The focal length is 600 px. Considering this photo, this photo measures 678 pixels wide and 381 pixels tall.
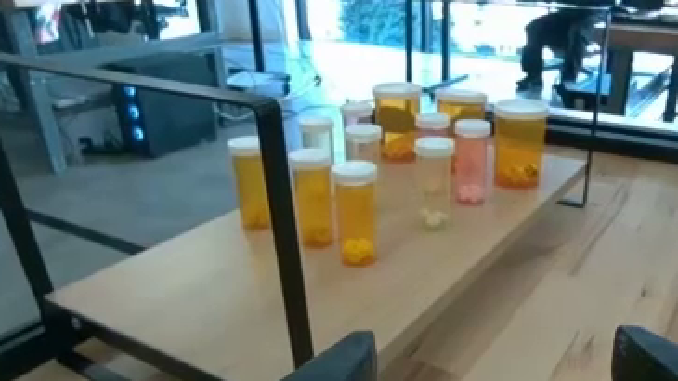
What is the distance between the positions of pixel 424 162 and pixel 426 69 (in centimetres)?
366.7

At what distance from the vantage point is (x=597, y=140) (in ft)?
2.326

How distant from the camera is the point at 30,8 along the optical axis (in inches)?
131.15

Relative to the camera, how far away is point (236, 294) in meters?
0.358

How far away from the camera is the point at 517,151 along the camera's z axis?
483 millimetres

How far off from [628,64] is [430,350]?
67.93 inches

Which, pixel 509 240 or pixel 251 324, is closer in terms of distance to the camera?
pixel 251 324

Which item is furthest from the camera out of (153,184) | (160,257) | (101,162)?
(101,162)

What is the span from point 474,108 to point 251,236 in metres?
0.215

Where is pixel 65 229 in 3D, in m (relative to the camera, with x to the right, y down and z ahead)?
(-1.083, 0.166, 2.617)

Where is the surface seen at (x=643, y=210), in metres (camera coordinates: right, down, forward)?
(0.290, 0.018, 0.538)

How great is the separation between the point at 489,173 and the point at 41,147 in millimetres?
3803

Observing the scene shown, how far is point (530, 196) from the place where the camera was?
0.474 metres

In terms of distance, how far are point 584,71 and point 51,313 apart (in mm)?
3360

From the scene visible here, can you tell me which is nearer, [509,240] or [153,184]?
[509,240]

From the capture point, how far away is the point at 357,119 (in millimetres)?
507

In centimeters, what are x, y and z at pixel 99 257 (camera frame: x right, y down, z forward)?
(-90.8, 26.4, 247.3)

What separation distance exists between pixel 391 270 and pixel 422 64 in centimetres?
372.5

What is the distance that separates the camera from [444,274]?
0.365 meters

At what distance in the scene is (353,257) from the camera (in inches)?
14.97

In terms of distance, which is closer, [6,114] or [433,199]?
[433,199]

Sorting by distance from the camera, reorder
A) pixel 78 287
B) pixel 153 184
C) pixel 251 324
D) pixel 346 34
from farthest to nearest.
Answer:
pixel 346 34, pixel 153 184, pixel 78 287, pixel 251 324

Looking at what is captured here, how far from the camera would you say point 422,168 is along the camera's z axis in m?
0.408
